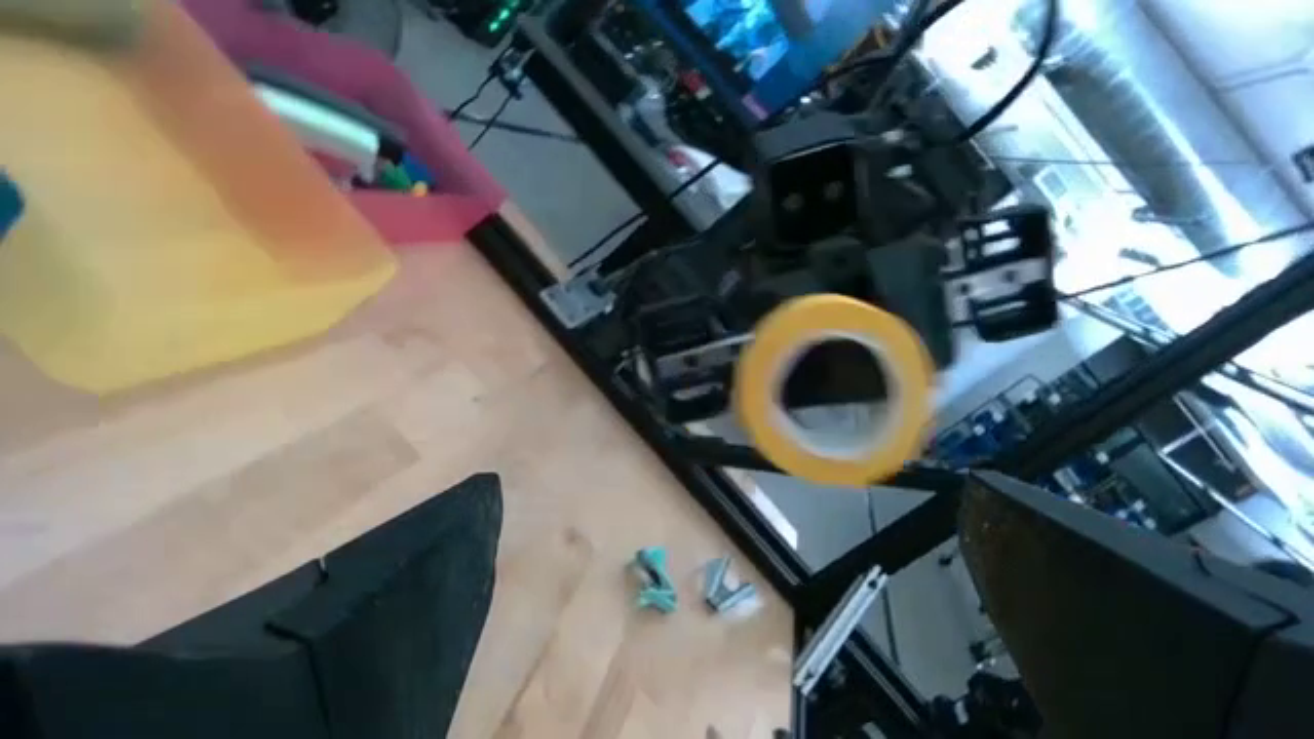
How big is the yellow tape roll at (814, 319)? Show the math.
Real span ≈ 6.0 cm
Edge pixels: (736, 382), (931, 398)
Span in the image = √((931 - 736)² + (398 - 382)²) = 196 px
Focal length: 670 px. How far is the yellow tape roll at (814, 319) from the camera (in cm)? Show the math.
Depth = focal length × real span / span in the image = 670 × 6.0 / 196 = 20.5 cm
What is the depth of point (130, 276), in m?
0.349
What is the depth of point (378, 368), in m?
0.454
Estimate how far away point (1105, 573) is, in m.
0.074
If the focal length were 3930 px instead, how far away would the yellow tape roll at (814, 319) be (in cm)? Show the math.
Depth = focal length × real span / span in the image = 3930 × 6.0 / 196 = 120.3 cm
